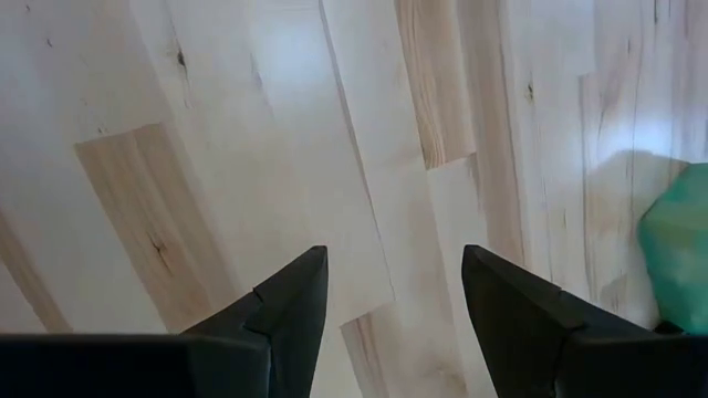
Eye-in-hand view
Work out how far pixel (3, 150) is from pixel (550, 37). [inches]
12.8 inches.
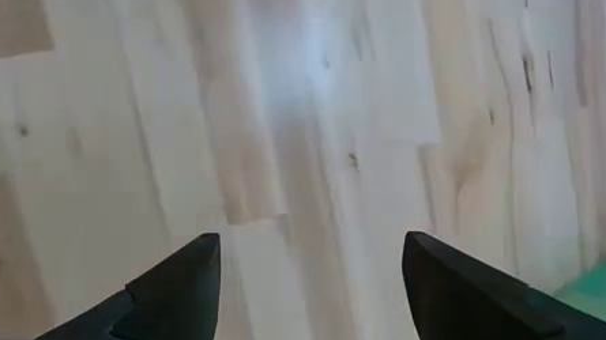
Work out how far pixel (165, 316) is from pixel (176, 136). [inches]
10.0 inches.
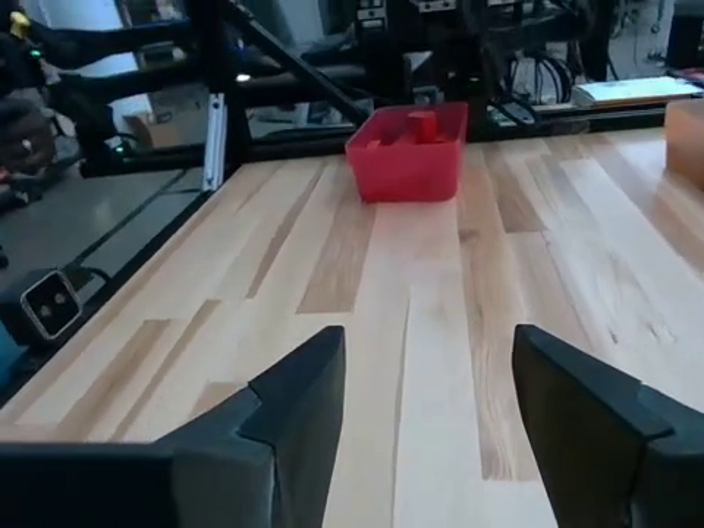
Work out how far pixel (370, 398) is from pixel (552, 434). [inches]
8.2 inches.
